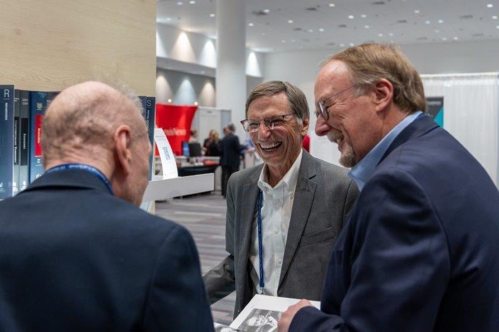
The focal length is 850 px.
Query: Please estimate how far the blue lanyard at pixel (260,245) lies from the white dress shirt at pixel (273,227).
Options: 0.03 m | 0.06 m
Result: 0.06 m
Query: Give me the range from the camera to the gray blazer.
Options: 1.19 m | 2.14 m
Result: 2.14 m
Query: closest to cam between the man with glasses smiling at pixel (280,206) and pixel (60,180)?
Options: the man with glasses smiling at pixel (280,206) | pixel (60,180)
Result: pixel (60,180)
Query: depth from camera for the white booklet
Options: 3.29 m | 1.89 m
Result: 1.89 m
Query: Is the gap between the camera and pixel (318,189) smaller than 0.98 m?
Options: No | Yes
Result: No
